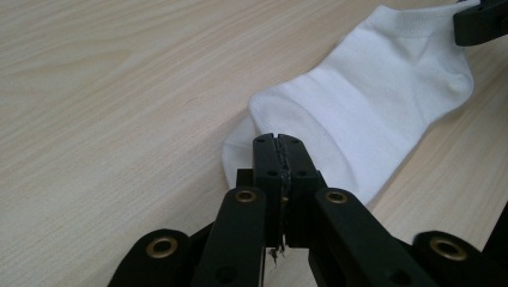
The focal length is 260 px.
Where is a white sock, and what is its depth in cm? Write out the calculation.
Position in the image: (358, 108)
Edge pixels: (327, 57), (401, 161)
Apparent size = √((401 - 327)² + (161 - 57)²) = 128 px
Physical size ≈ 8.6 cm
Depth = focal length · physical size / apparent size = 260 · 8.6 / 128 = 17.5 cm
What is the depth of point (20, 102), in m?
0.150
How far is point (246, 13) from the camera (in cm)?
21.6
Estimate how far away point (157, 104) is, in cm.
16.2
